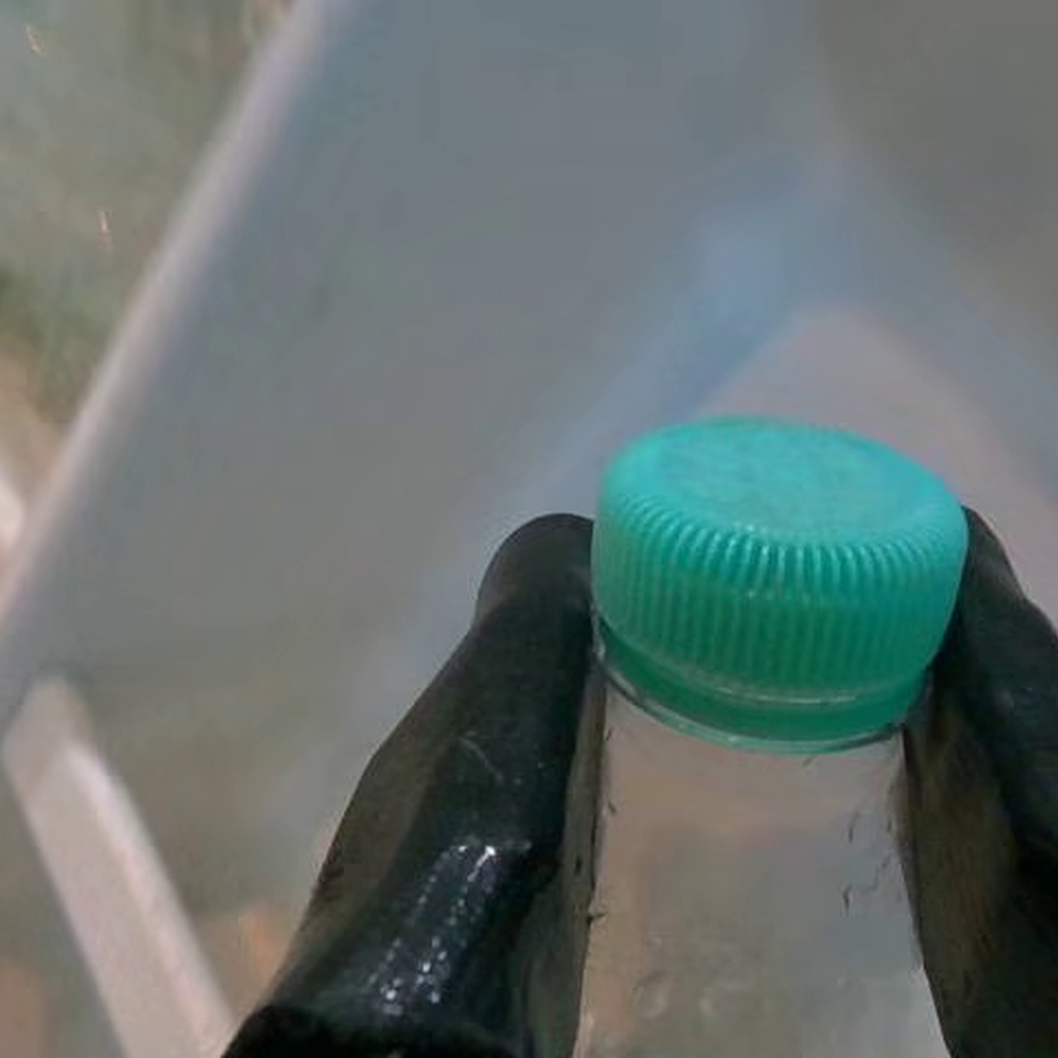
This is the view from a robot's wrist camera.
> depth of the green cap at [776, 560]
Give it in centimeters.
I'd say 6.3 centimeters.
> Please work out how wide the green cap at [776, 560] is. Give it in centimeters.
Somewhere near 2.8 centimeters.
